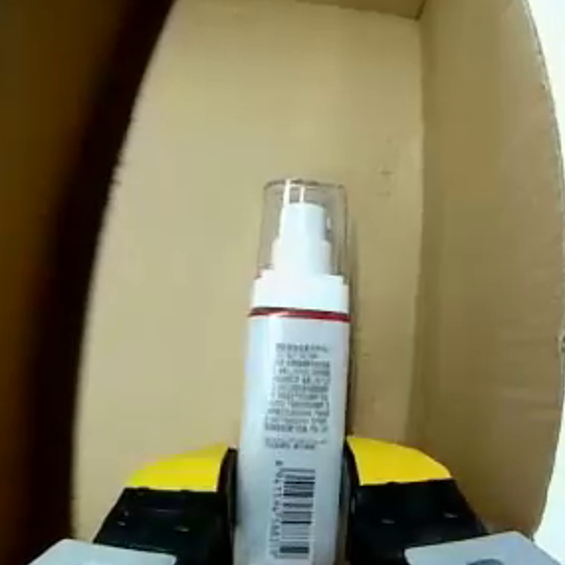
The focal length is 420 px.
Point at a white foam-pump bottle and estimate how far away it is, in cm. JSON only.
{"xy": [300, 304], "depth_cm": 10.9}
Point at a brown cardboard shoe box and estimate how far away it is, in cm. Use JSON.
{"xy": [207, 24], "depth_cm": 17.8}
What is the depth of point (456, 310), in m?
0.123
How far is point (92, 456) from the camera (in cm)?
13.8
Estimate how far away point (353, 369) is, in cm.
15.3
